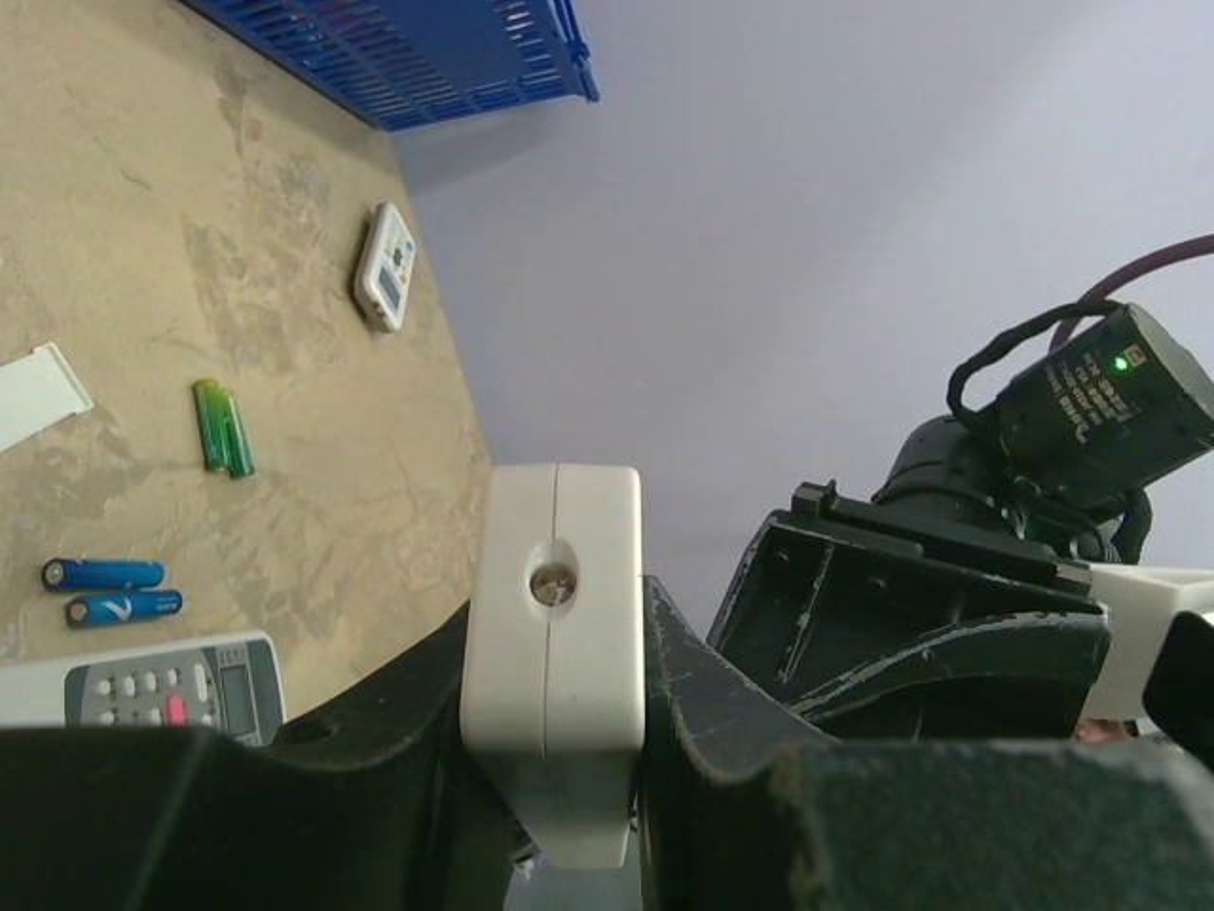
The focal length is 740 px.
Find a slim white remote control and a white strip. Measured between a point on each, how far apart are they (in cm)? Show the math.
Slim white remote control: at (552, 648), depth ≈ 7.8 cm
White strip: at (38, 395), depth ≈ 25.9 cm
Difference across the image ≈ 20.4 cm
Depth difference = 25.9 - 7.8 = 18.1 cm
Distance = √(difference across the image² + depth difference²) = √(20.4² + 18.1²) = 27.3 cm
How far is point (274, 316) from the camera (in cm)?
42.8
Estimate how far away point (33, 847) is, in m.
0.03
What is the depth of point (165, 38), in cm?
39.3
